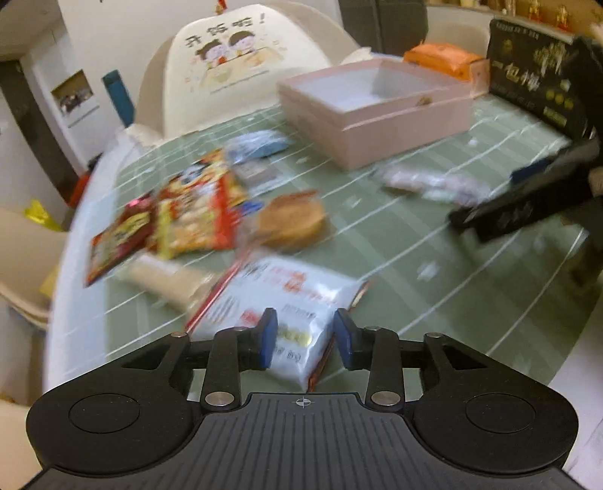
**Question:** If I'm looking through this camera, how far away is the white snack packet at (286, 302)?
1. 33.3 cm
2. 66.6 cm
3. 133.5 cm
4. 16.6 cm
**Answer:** 4.

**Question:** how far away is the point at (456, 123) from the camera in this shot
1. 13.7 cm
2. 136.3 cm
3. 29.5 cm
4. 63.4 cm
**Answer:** 3.

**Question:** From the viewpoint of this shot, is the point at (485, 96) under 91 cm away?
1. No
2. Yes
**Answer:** 2.

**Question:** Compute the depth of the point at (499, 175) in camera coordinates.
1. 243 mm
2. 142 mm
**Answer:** 1.

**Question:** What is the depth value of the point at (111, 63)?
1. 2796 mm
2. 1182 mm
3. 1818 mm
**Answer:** 2.

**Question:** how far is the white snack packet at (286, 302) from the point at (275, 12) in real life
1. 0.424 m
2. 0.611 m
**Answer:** 2.

